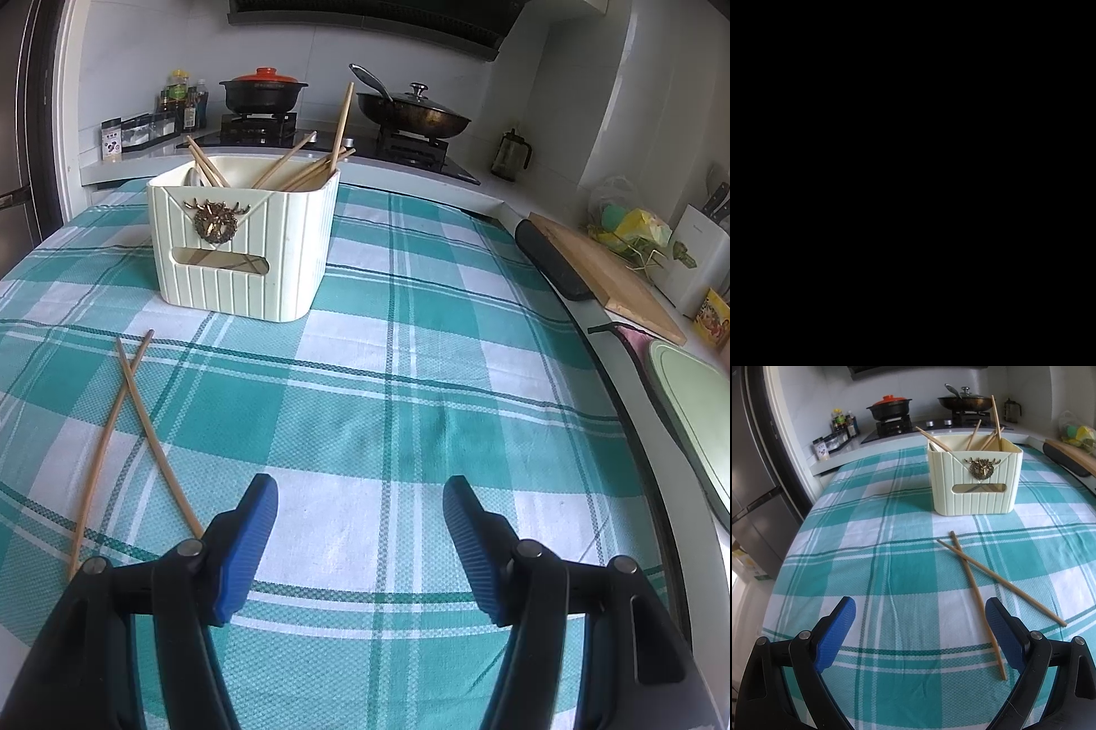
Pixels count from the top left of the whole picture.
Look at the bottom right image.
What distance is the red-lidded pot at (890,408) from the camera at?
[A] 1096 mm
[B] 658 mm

[B] 658 mm

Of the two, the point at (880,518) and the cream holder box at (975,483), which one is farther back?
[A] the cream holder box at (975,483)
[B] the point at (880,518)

[B] the point at (880,518)

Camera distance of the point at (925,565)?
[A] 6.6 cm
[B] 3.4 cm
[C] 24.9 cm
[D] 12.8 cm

[C] 24.9 cm

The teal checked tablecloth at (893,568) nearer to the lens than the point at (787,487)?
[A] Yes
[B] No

[A] Yes

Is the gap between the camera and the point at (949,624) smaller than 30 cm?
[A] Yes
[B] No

[A] Yes

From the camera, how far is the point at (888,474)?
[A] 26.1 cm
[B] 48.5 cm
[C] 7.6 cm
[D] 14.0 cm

[B] 48.5 cm

